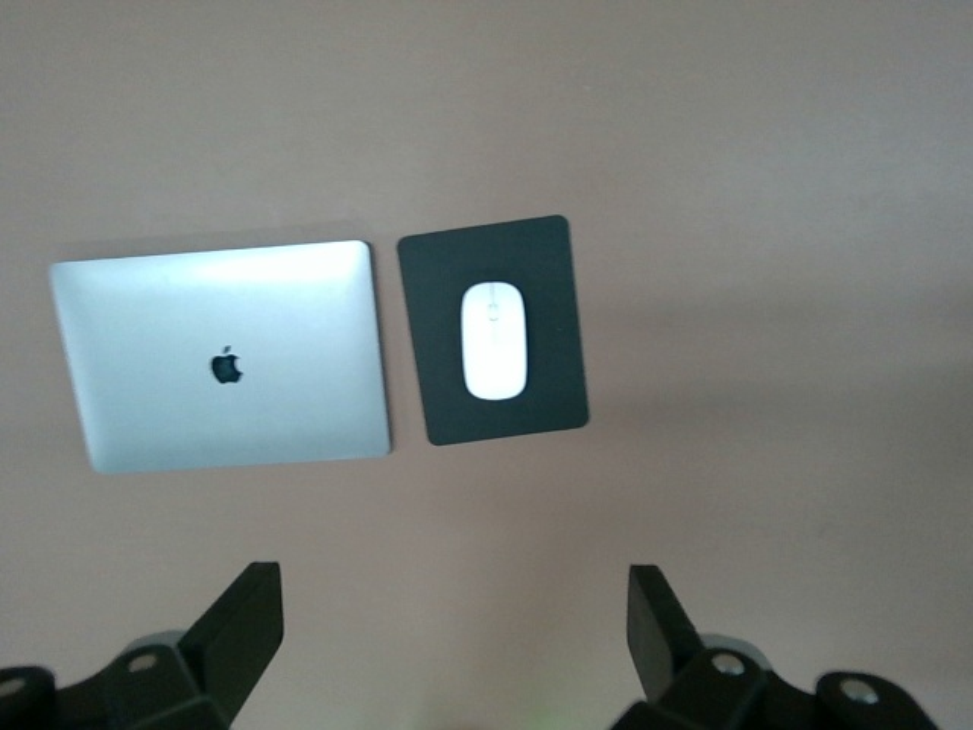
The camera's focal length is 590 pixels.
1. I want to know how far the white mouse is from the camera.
55.4 centimetres
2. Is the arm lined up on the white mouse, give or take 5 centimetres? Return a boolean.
false
